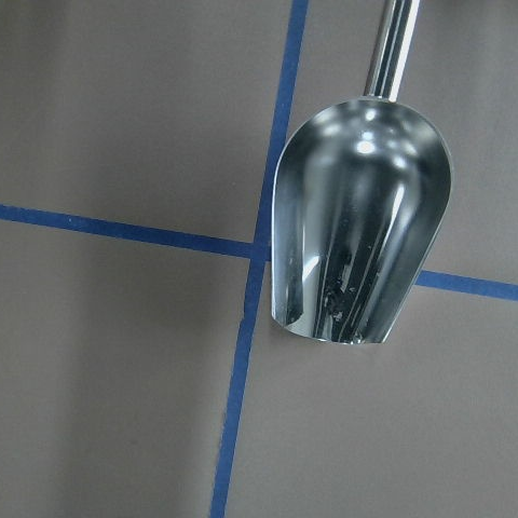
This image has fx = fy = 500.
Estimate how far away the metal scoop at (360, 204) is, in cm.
30.9
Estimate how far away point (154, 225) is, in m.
0.328
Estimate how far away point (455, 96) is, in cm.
31.0
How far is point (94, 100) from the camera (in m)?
0.326
